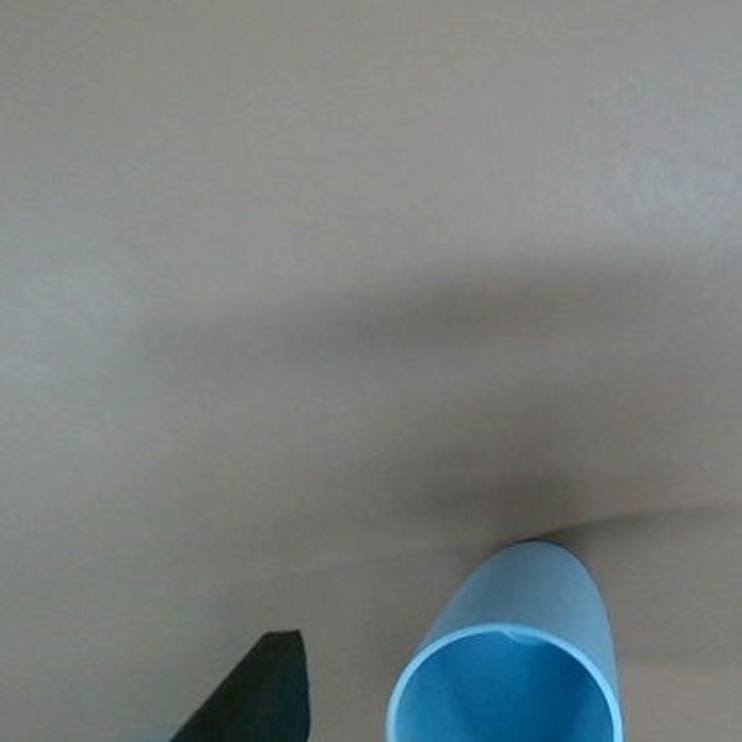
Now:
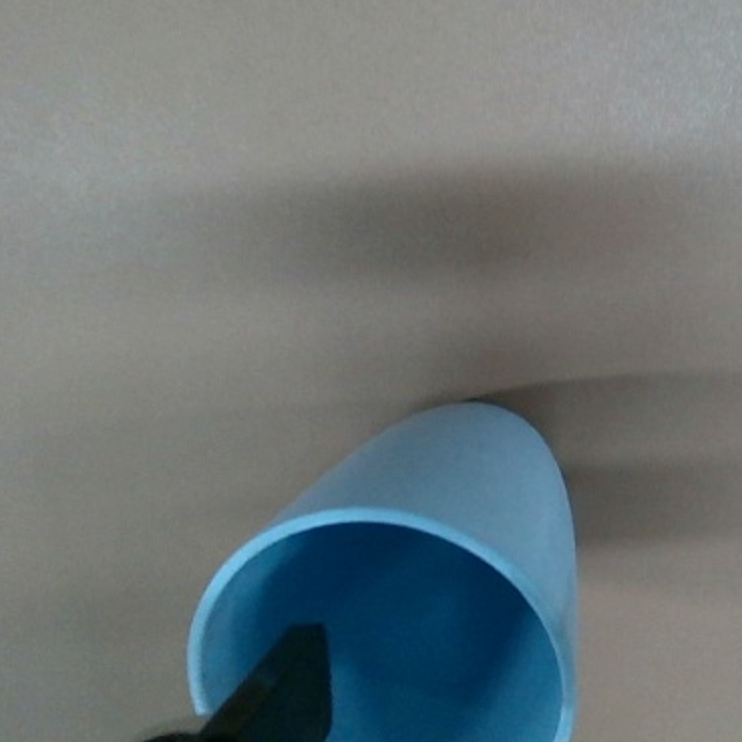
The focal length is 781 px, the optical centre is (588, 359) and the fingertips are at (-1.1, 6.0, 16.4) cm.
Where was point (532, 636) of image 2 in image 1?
[593, 699]
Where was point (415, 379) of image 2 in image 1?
[487, 526]
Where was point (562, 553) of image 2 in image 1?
[605, 643]
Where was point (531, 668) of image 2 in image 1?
[593, 719]
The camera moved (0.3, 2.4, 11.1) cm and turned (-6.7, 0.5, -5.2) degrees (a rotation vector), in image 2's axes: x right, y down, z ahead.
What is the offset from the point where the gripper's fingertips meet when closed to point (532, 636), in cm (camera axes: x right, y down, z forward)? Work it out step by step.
Match in image 1: (593, 699)
Lens distortion: too large to triangulate
Estimated depth ~ 19.9 cm
Right of the camera = (x - centre x) * depth / focal length = (532 - 588) * 19.9 / 781 = -1.4 cm
Down from the camera = (y - centre y) * depth / focal length = (636 - 359) * 19.9 / 781 = 7.1 cm
From the fingertips = (right, down, depth) - fingertips = (-1.4, 7.1, 19.9) - (-1.1, 6.0, 16.4) = (-0.3, 1.1, 3.5) cm
Between the fingers? no
